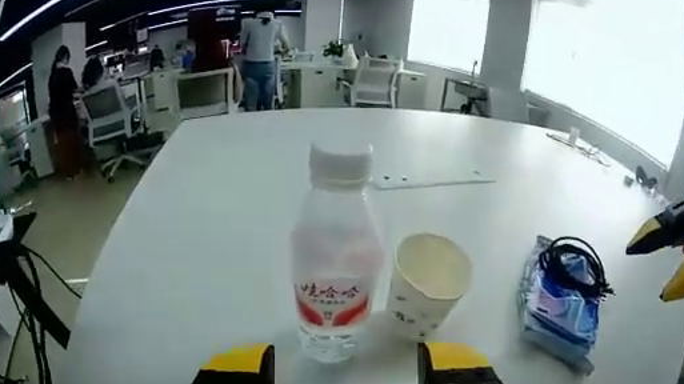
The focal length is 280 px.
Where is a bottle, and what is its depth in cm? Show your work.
Position in the image: (336, 248)
Edge pixels: (292, 253), (382, 253)
Span in the image = 382 - 292 = 90 px
Physical span ≈ 4.9 cm
Depth = focal length · physical span / span in the image = 280 · 4.9 / 90 = 15.2 cm
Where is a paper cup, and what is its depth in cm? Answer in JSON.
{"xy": [432, 272], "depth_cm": 24.3}
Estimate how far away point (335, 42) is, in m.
3.107
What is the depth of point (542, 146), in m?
0.929
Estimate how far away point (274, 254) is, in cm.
31.9
